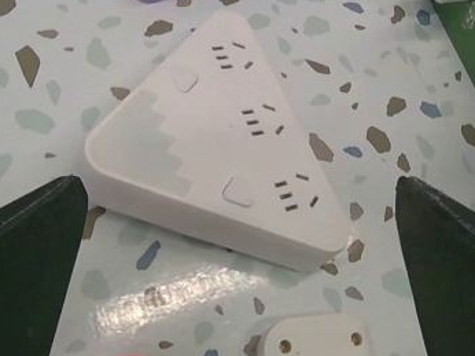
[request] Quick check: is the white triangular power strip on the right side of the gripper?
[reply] no
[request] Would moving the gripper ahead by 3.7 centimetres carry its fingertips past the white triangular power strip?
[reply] no
